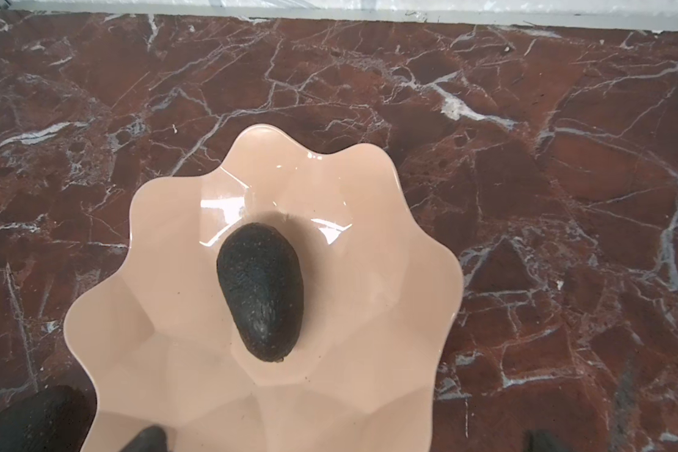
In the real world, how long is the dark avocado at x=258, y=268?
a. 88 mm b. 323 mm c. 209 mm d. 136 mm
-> a
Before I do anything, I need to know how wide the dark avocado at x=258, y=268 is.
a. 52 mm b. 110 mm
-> a
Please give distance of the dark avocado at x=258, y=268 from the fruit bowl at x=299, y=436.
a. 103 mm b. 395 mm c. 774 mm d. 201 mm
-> a
